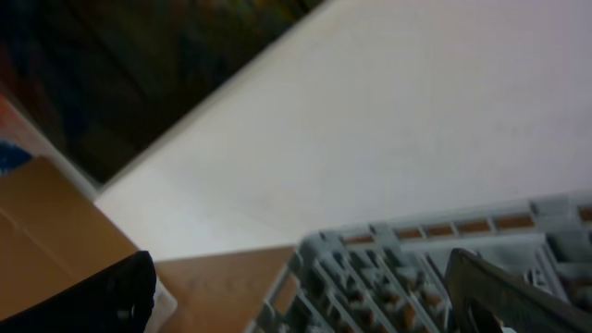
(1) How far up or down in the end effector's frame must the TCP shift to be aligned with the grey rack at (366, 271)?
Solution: 278 mm down.
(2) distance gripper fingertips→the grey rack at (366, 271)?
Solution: 418 mm.
